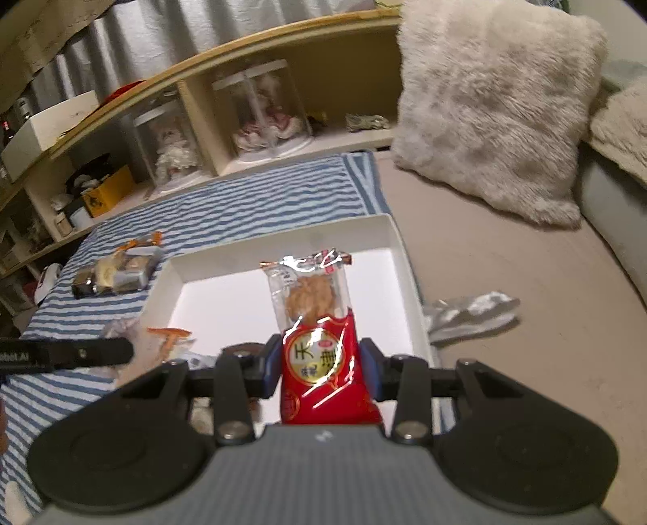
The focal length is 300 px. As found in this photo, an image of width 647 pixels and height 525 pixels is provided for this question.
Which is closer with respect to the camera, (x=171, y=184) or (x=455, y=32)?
(x=455, y=32)

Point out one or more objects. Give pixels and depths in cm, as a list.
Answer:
- wooden shelf [282, 36]: 44.5 cm
- fluffy cream cushion [497, 108]: 32.8 cm

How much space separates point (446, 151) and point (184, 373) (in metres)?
0.474

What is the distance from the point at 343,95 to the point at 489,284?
68.9 centimetres

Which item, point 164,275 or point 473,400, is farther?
point 164,275

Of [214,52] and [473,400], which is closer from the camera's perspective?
[473,400]

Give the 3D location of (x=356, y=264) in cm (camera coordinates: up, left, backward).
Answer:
(1.1, -4.2, -37.9)

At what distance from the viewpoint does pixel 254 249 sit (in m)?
0.397

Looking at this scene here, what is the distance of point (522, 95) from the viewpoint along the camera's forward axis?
0.291 meters

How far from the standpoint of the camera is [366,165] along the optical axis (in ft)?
1.811

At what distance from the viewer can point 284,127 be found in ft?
2.071

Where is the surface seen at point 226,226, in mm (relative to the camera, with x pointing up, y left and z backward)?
(83, 171, -508)

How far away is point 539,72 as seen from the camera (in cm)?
25.9

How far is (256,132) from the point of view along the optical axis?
2.062 ft

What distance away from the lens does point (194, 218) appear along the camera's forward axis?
553 millimetres

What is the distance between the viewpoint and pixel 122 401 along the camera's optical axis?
59mm

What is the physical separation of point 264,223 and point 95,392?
0.378 metres

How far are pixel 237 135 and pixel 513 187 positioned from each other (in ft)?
2.025
